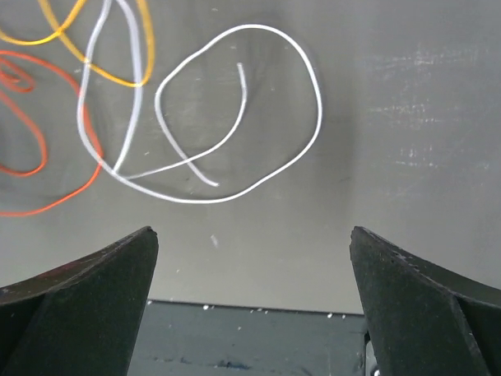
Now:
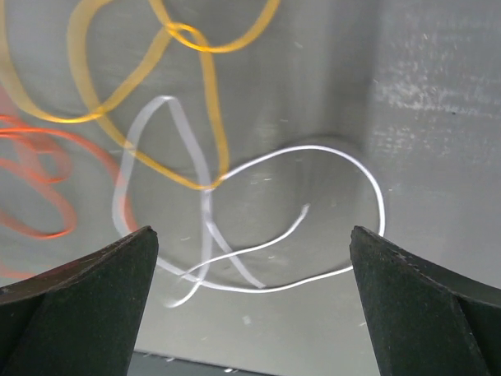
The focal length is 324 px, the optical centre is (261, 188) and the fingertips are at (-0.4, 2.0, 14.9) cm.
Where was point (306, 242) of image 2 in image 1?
[256, 136]
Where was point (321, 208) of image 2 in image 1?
[262, 95]
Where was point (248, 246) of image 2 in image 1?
[202, 150]
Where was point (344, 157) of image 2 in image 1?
[275, 32]
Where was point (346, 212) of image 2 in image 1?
[286, 96]
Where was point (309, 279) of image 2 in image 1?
[266, 177]
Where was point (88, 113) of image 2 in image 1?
[50, 34]
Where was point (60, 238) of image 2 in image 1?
[38, 172]
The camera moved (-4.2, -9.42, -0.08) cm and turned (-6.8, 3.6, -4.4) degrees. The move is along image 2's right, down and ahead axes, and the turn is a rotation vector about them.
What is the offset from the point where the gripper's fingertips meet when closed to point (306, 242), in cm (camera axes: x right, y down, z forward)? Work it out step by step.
Match in image 1: (256, 136)
Lens distortion: small
With the camera's turn undone = (256, 136) rotated by (6.8, -3.6, 4.4) degrees = (241, 94)
Shift in y = 94 − 242 = -148 px
Pixels from centre = 94 − 188 = -94 px
Depth = (focal length × move down − pixels from centre × move ahead) / shift = (324 × (-9.42) − (-94) × (-0.08)) / (-148) = (-3052.08 − 7.52) / (-148) = -3059.6 / (-148) = 20.7 cm
Right of the camera = (x − centre x) × depth / focal length = (306 − 261) × 20.7 / 324 = 2.9 cm
Down from the camera = (y − centre y) × depth / focal length = (242 − 188) × 20.7 / 324 = 3.4 cm
From the fingertips = (right, down, depth) − fingertips = (2.9, 3.4, 20.7) − (-0.4, 2.0, 14.9) = (3.3, 1.4, 5.8) cm
Between the fingers? no
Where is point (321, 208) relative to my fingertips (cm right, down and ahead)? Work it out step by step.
Match in image 1: (262, 95)
Lens distortion: small
With the camera's turn undone = (262, 95) rotated by (6.8, -3.6, 4.4) degrees = (250, 51)
Shift in y = 51 − 208 = -157 px
Pixels from centre = 51 − 188 = -137 px
Depth = (focal length × move down − pixels from centre × move ahead) / shift = (324 × (-9.42) − (-137) × (-0.08)) / (-157) = (-3052.08 − 10.96) / (-157) = -3063.04 / (-157) = 19.5 cm
Right of the camera = (x − centre x) × depth / focal length = (321 − 261) × 19.5 / 324 = 3.6 cm
Down from the camera = (y − centre y) × depth / focal length = (208 − 188) × 19.5 / 324 = 1.2 cm
From the fingertips = (right, down, depth) − fingertips = (3.6, 1.2, 19.5) − (-0.4, 2.0, 14.9) = (4.0, -0.8, 4.6) cm
Between the fingers? no
